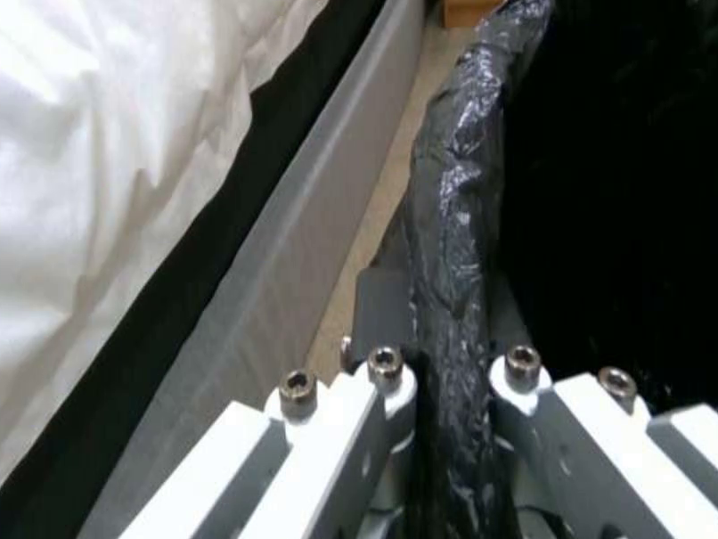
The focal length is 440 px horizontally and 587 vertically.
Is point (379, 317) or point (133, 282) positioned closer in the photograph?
point (379, 317)

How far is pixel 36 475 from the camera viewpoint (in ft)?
1.10

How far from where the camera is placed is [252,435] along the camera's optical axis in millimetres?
80

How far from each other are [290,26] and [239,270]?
0.25 metres

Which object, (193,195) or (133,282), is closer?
(133,282)

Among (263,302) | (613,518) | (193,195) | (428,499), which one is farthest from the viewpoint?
(263,302)

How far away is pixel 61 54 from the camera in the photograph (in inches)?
11.63

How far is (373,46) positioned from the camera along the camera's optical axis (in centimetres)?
88.4

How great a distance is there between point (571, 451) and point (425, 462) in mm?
30

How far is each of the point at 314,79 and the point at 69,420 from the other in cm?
51.7

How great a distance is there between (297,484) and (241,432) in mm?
16

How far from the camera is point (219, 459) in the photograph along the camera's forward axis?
0.07 metres

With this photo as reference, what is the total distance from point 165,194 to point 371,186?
1.742 feet

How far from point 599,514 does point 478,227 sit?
5.0 centimetres

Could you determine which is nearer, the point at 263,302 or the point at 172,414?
the point at 172,414

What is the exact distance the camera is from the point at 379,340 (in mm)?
99

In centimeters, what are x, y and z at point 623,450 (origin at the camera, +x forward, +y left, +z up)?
(6.6, -4.1, -2.1)

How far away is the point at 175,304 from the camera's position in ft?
1.51

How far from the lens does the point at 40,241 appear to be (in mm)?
288

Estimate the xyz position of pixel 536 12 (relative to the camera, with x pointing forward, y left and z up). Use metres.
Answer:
(0.128, -0.054, 0.059)

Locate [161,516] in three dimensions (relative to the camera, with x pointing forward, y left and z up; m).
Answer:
(0.067, 0.029, -0.028)

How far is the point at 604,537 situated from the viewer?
0.227 ft

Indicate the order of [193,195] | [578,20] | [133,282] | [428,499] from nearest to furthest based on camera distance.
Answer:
[428,499], [578,20], [133,282], [193,195]
